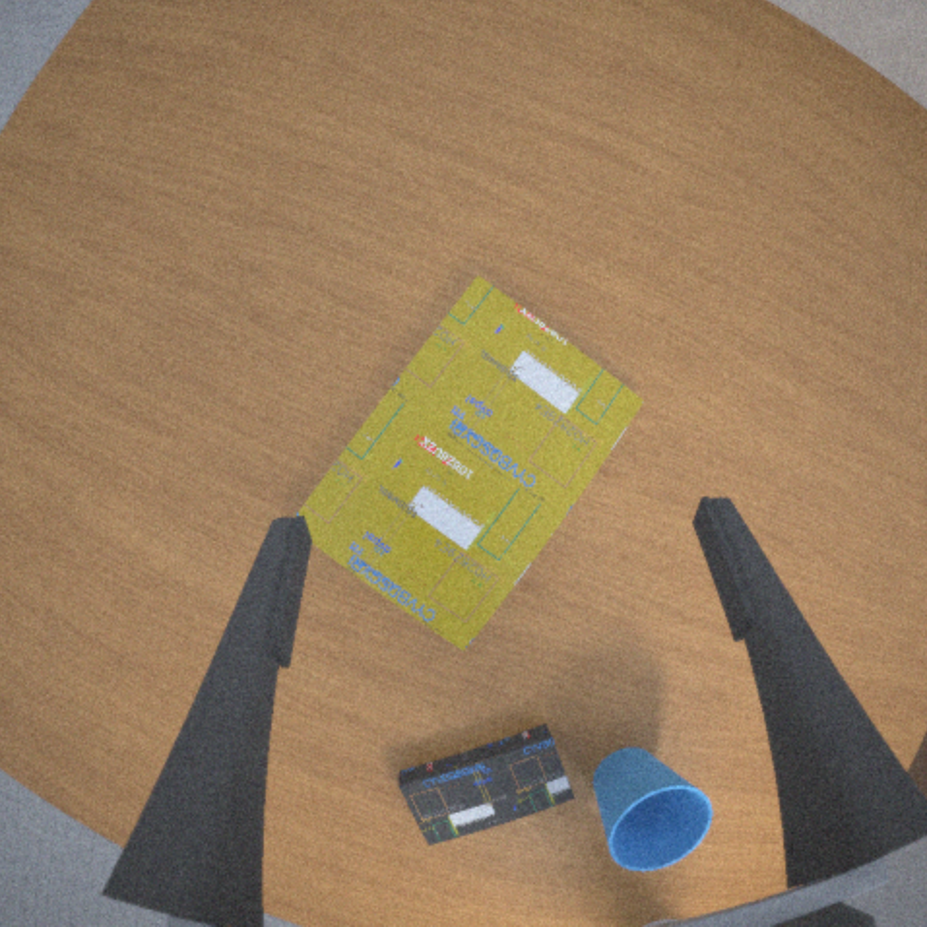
The arm's lateral step to align the jaws with the point at <580, 210> is 99 mm to the right.
The Euclidean distance from the gripper fingertips to the book is 286 mm.
The approach depth from the fingertips to the point at <714, 286> is about 337 mm.
Of the cup and the box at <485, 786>, the one closer to the gripper's fingertips is the box.
